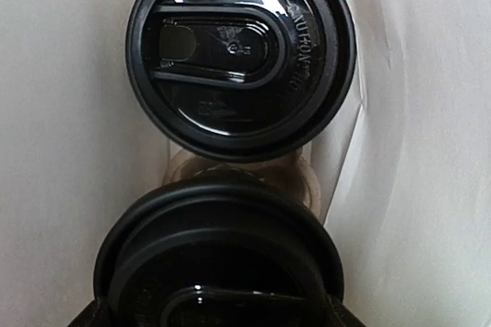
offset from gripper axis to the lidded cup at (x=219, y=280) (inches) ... 0.0 right, then 0.7 up
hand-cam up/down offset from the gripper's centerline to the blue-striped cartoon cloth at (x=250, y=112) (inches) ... no blue-striped cartoon cloth visible
